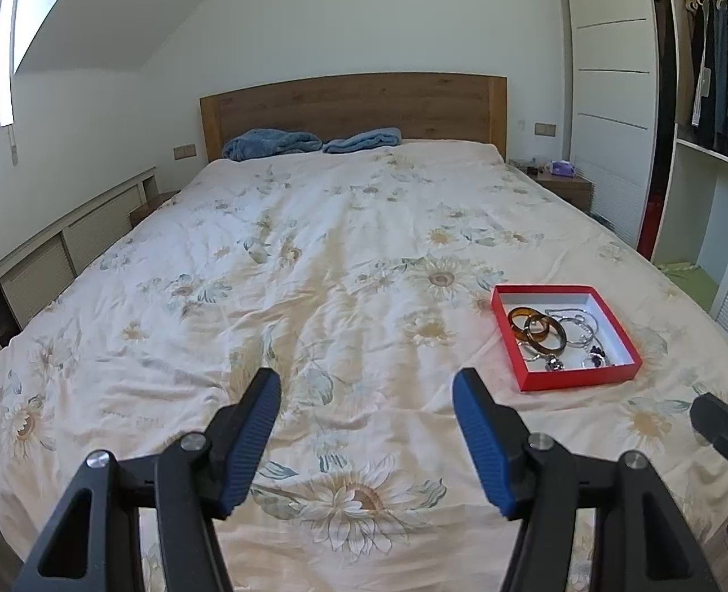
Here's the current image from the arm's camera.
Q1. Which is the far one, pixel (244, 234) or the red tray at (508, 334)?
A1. pixel (244, 234)

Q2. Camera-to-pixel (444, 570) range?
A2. 234 millimetres

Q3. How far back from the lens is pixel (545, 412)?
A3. 368 millimetres

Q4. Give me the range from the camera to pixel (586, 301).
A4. 551 millimetres

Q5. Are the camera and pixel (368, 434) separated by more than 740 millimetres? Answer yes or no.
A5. no

